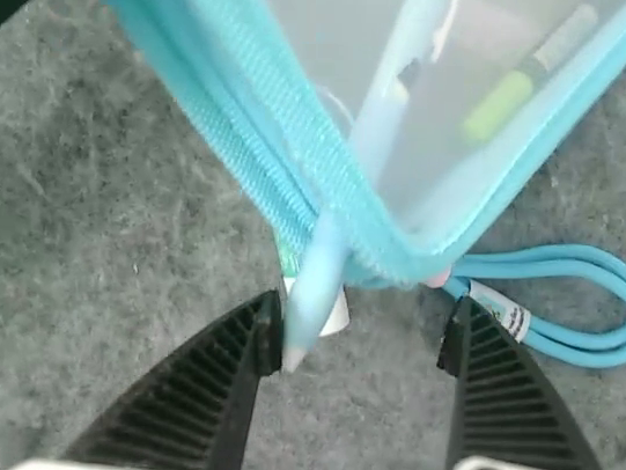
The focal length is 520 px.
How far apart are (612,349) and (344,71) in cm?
15.1

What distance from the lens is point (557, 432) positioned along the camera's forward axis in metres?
0.087

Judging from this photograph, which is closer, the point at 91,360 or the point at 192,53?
the point at 192,53

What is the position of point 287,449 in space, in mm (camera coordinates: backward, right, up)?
(-201, -10, -82)

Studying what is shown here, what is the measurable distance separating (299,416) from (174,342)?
5.5 cm

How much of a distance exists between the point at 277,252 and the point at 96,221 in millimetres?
65

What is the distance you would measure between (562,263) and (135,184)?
0.161 metres

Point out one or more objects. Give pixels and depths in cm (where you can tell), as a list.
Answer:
- pale blue pen (322,267): 12.6 cm
- pouch (432,53): 19.5 cm
- zipper band (236,146)

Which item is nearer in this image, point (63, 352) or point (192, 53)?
point (192, 53)

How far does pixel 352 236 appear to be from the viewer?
124 millimetres

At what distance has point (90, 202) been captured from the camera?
187mm

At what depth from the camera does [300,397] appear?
199 millimetres

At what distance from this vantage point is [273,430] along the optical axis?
0.199 meters

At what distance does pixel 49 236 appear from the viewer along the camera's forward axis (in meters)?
0.187

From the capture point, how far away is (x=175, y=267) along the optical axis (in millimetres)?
191

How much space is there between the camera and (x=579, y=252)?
200 mm

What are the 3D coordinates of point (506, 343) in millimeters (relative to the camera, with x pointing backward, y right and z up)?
(-111, 41, -23)

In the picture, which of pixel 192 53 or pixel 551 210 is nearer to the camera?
pixel 192 53
